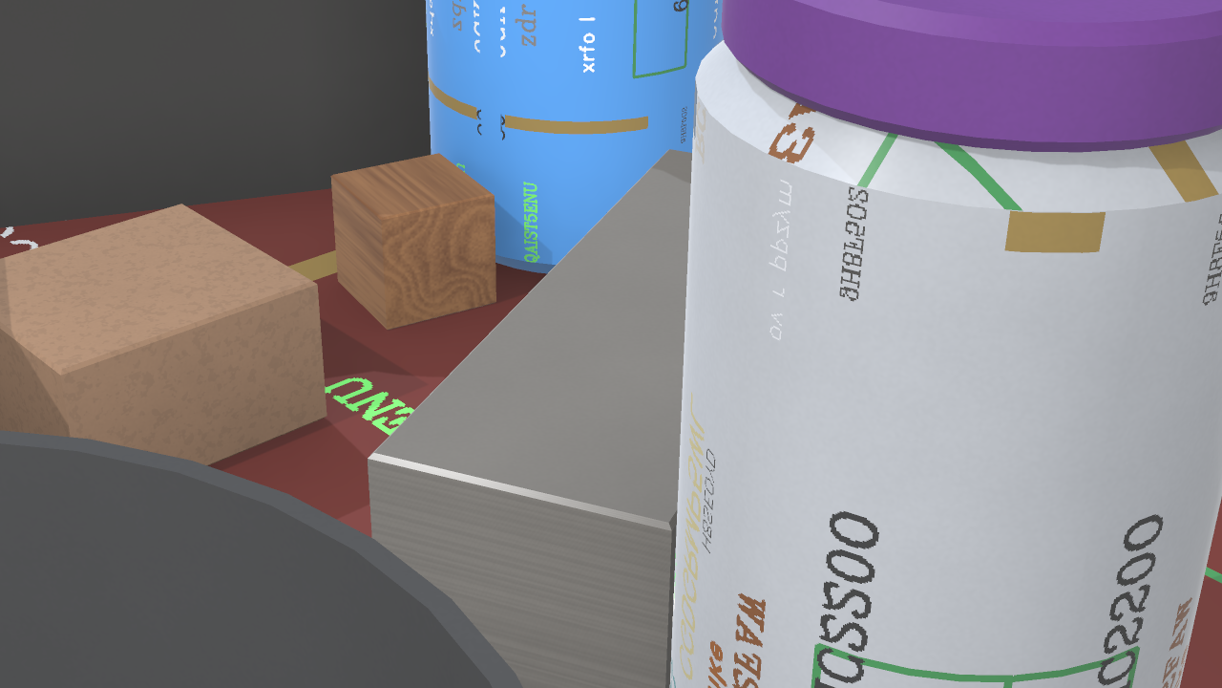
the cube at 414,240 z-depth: 44 cm
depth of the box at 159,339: 37 cm
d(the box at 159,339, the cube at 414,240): 9 cm
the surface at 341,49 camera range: 51 cm
